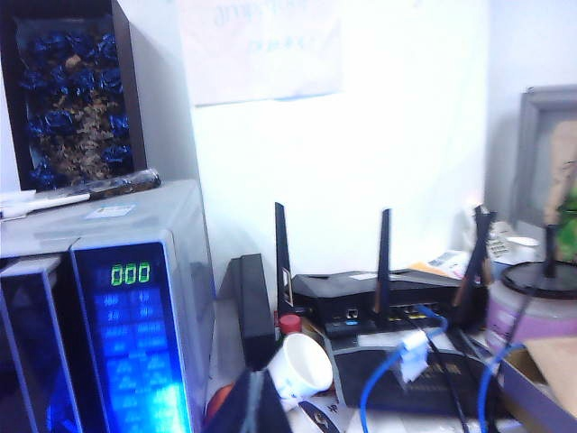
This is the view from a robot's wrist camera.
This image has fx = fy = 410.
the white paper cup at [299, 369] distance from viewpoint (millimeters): 490
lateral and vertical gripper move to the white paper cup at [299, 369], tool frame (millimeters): right by 11 / down by 331
